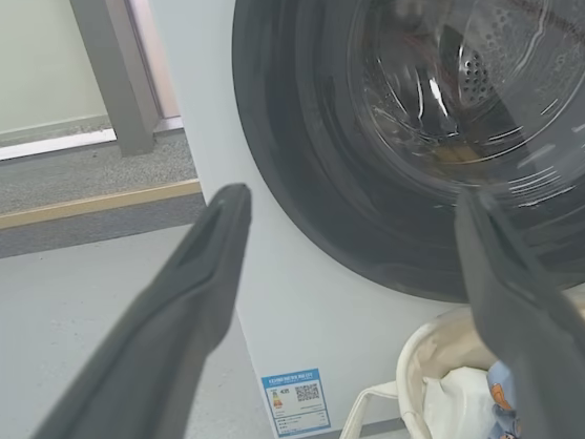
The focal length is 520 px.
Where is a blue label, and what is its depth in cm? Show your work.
Position in the image: (297, 404)
Edge pixels: (269, 409), (322, 397)
Apparent span = √((322 − 269)² + (409 − 397)²) = 54 px
Physical span ≈ 6.5 cm
Depth = focal length × physical span ÷ apparent span = 520 × 6.5 ÷ 54 = 62.6 cm
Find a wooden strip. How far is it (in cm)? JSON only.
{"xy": [78, 207], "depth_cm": 123.3}
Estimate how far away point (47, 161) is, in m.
1.262
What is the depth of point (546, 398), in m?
0.068
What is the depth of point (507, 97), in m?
0.520
